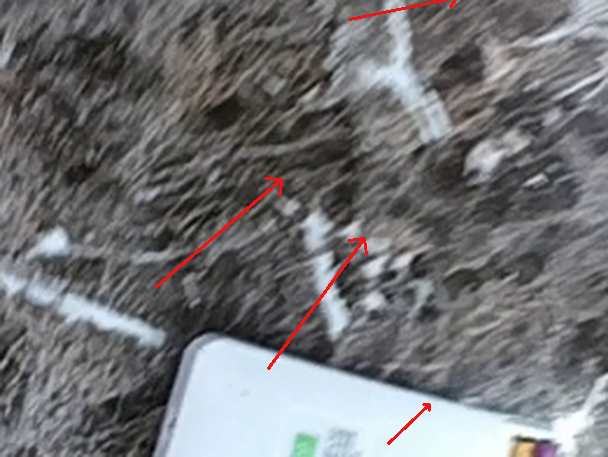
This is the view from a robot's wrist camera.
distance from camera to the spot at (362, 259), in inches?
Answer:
Roughly 9.8 inches.
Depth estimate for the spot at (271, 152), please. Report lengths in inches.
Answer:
About 9.5 inches.
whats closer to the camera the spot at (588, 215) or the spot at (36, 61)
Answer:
The spot at (36, 61) is in front.
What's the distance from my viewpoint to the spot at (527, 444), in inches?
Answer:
Maybe 9.9 inches.
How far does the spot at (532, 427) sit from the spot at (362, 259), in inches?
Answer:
About 3.2 inches.
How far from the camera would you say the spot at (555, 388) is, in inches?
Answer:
About 10.7 inches from the camera.
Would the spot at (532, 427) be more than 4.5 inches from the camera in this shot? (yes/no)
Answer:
yes
